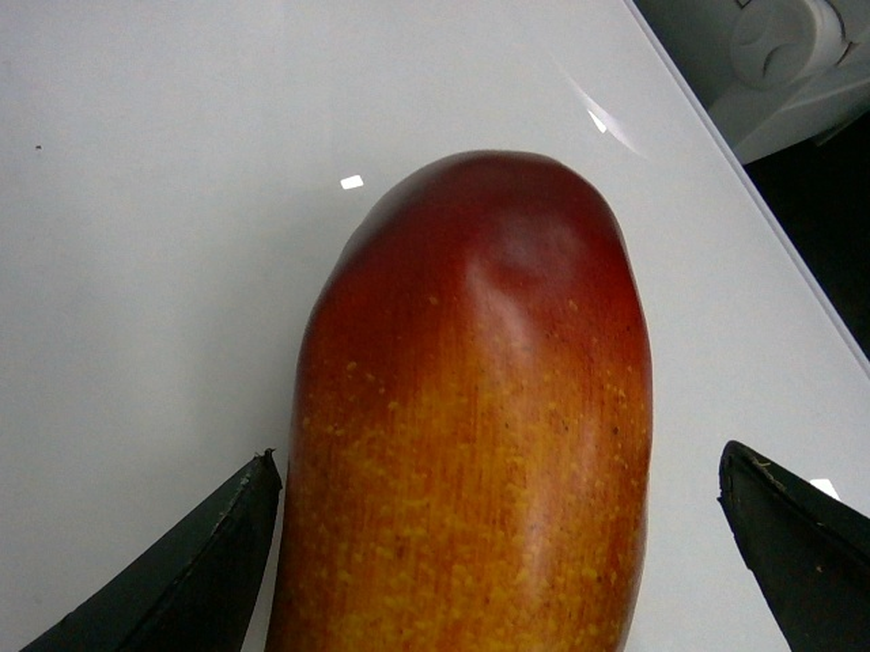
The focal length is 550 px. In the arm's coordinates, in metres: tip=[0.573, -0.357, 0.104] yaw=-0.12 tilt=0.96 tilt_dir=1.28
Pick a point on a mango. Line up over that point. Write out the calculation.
Mango: at (475, 433)
Going straight down, the gripper lands at: (495, 460)
Error right in the picture ≈ -0.013 m
Error up in the picture ≈ -0.003 m
Picture right, in the arm's axes = (cos(yaw), sin(yaw)) = (cos(-0.12), sin(-0.12)) = (0.993, -0.120)
Picture up, in the arm's axes = (-sin(yaw), cos(yaw)) = (0.120, 0.993)
Move = error right × picture right + error up × picture up = -0.013 × (0.993, -0.120) + (-0.003) × (0.120, 0.993) = (-0.013, -0.001) m
New position = tip + move = (0.573, -0.357) + (-0.013, -0.001) = (0.560, -0.358) m
Length of the move = √((-0.013)² + (-0.001)²) = 0.013 m
Lined up to begin with (within 0.02 m)? 0.013 < 0.02, so yes
